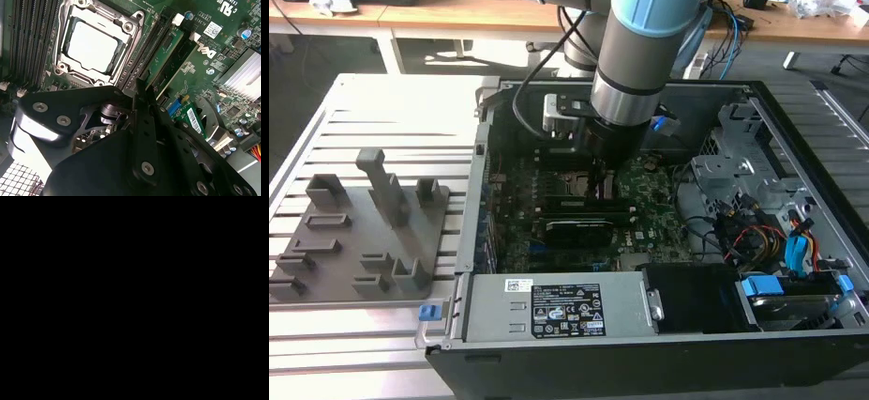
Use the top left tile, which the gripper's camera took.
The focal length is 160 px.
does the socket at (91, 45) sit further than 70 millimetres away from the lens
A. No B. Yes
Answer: B
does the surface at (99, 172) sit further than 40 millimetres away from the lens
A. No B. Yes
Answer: B
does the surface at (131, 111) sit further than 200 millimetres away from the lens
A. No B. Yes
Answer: A
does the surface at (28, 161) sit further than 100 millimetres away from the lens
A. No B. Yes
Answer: A
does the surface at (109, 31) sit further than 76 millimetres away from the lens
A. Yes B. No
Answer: A
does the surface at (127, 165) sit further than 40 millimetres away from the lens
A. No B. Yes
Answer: B
